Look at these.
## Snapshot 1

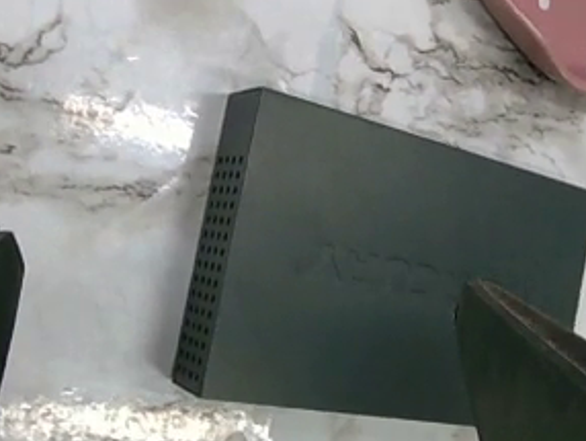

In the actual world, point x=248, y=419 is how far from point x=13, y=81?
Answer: 13.9 cm.
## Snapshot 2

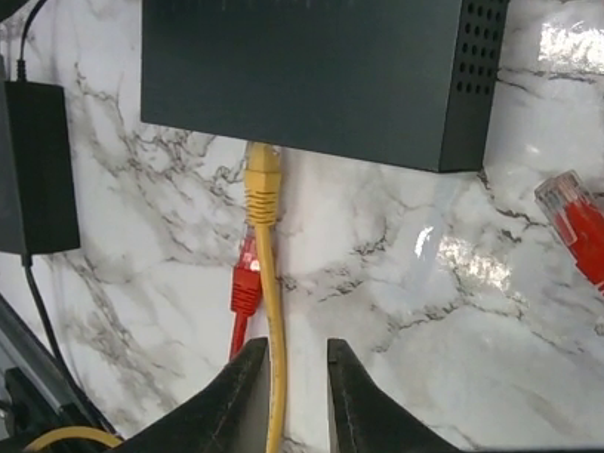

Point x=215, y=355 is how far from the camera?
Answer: 29.0 cm.
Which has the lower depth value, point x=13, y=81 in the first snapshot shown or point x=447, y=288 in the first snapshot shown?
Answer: Point x=13, y=81 in the first snapshot shown.
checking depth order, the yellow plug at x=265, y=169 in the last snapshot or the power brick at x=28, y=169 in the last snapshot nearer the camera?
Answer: The yellow plug.
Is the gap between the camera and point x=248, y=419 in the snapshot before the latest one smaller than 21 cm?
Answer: No.
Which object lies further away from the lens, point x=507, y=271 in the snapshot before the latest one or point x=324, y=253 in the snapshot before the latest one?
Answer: Point x=507, y=271 in the snapshot before the latest one.
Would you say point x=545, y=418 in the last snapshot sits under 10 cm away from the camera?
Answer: No.
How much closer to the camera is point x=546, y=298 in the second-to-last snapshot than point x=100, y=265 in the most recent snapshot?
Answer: 5.0 cm.
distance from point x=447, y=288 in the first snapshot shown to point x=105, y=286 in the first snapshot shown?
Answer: 12.2 cm.
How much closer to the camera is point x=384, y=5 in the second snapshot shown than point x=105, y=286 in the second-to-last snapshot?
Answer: 8.6 cm.
